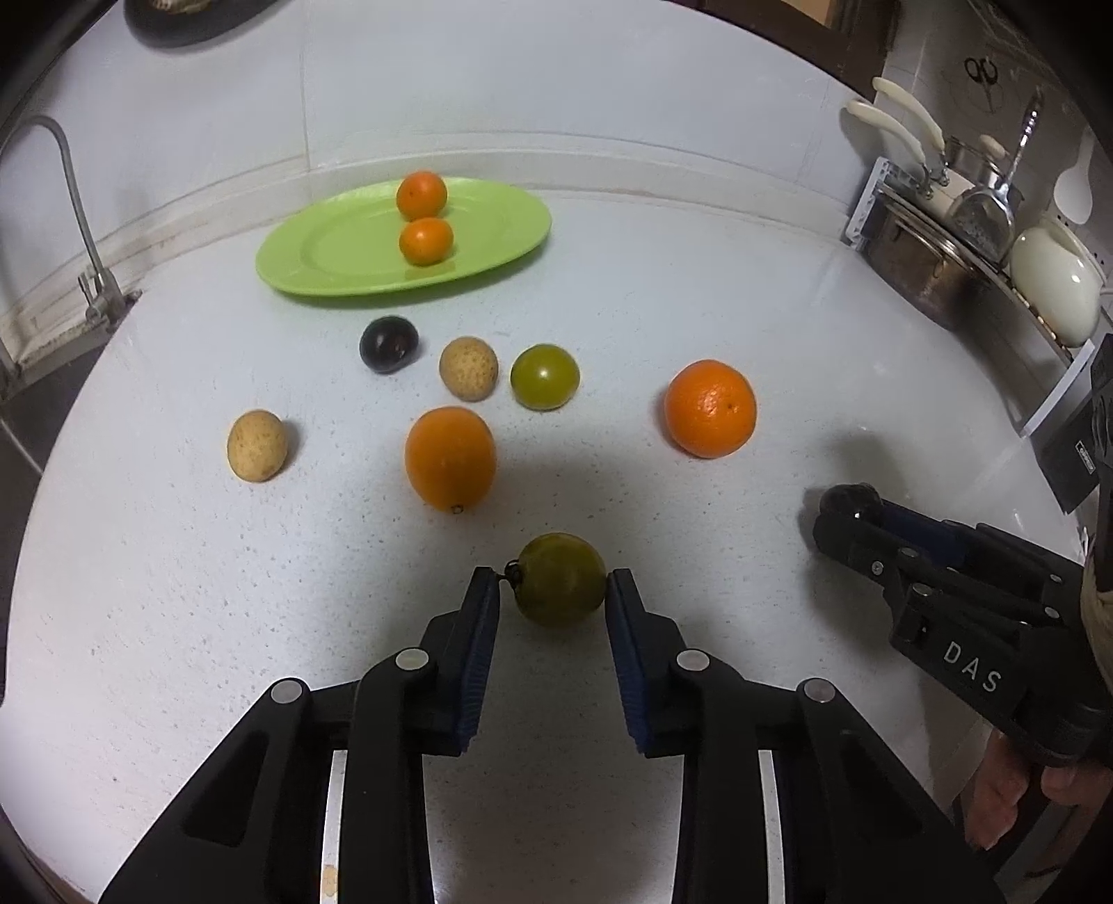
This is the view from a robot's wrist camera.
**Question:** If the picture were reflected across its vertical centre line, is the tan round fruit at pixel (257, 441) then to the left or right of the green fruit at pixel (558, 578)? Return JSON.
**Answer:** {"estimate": "right"}

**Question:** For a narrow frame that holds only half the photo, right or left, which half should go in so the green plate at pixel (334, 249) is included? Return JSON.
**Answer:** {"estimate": "left"}

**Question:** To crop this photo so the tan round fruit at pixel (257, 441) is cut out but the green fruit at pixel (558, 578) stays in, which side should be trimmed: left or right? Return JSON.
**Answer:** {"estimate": "left"}

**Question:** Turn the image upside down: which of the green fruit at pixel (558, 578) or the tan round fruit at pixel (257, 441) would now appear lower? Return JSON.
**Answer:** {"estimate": "the tan round fruit"}

